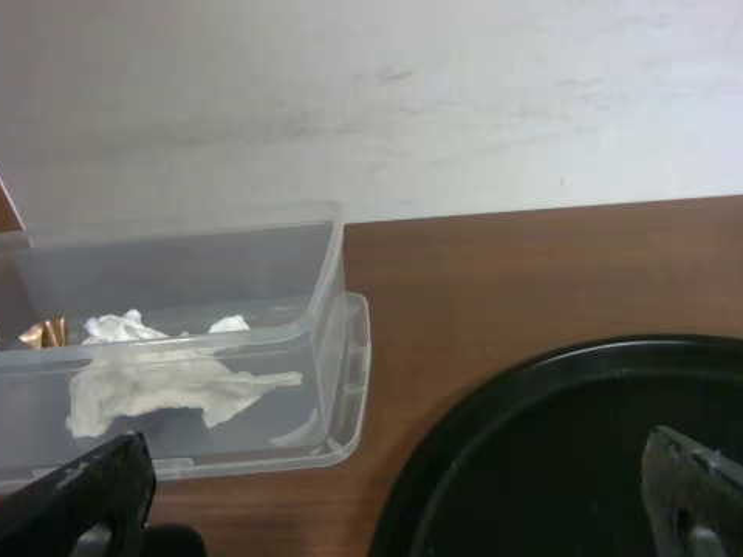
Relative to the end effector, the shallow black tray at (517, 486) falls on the right.
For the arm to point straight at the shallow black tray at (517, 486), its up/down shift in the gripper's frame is 15.2 cm down.
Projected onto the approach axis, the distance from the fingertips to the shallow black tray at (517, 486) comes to 12.7 cm.
